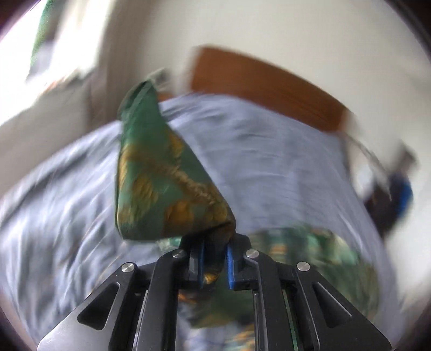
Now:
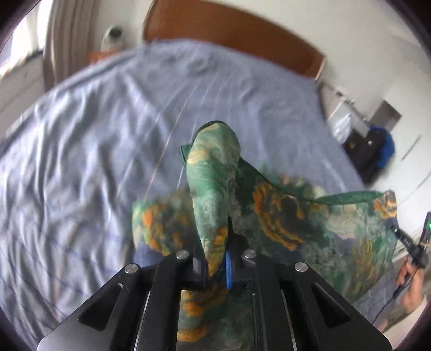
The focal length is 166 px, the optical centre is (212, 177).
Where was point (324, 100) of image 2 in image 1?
[348, 156]
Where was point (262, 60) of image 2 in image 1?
[292, 119]
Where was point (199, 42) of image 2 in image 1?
[236, 99]
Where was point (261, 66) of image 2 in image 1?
[292, 126]
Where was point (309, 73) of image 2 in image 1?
[334, 129]
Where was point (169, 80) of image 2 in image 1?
[218, 146]
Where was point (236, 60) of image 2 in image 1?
[270, 120]
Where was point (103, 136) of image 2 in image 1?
hidden
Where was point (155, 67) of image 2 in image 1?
[202, 128]
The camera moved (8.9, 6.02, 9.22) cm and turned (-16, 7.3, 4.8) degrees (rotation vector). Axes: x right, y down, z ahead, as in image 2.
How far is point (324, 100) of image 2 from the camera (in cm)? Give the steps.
In image 1: (348, 156)
Lens distortion: too large to triangulate
Depth ≈ 128.2 cm
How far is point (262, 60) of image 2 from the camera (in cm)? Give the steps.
In image 1: (292, 119)
Lens distortion: too large to triangulate
Depth ≈ 114.2 cm
